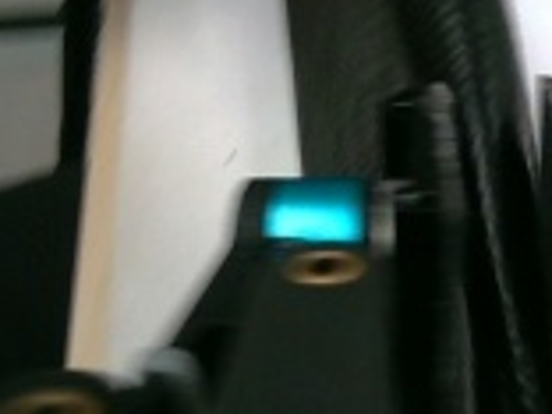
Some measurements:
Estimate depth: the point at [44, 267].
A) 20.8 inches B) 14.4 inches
B) 14.4 inches
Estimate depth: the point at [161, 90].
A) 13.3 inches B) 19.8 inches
A) 13.3 inches
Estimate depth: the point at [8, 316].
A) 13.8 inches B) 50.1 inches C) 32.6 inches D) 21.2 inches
A) 13.8 inches
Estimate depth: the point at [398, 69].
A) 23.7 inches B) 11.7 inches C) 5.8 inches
C) 5.8 inches
